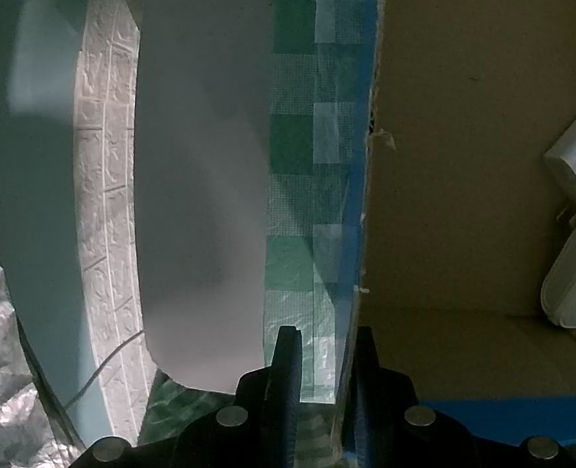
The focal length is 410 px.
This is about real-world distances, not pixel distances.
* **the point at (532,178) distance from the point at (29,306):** 21 inches
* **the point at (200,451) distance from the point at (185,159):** 6 inches
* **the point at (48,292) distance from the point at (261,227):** 16 inches
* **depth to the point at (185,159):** 8 inches
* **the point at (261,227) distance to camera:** 8 inches
